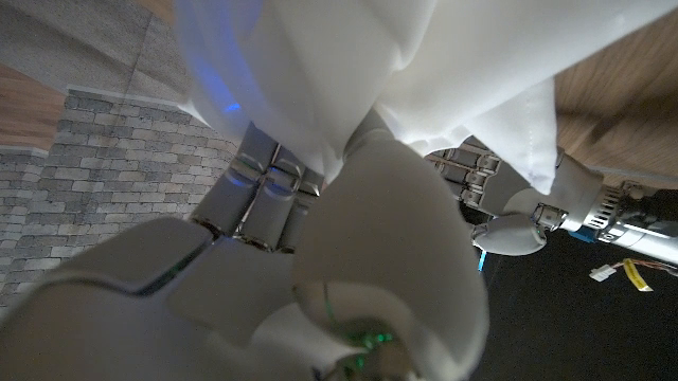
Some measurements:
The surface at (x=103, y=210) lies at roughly 37.8 centimetres from the camera.
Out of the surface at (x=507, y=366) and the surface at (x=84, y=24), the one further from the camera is the surface at (x=507, y=366).
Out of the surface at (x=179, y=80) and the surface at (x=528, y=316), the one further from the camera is the surface at (x=528, y=316).
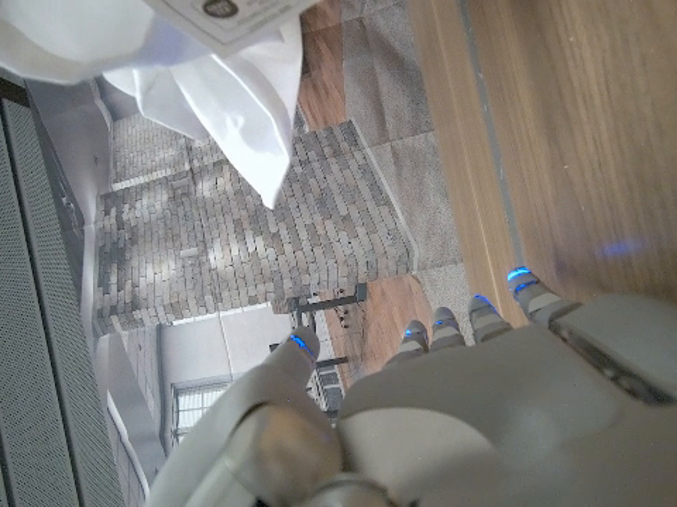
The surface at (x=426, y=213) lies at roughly 55.5 centimetres from the camera.
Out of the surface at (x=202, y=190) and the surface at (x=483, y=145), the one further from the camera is the surface at (x=202, y=190).
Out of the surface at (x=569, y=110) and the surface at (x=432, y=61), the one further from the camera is the surface at (x=432, y=61).
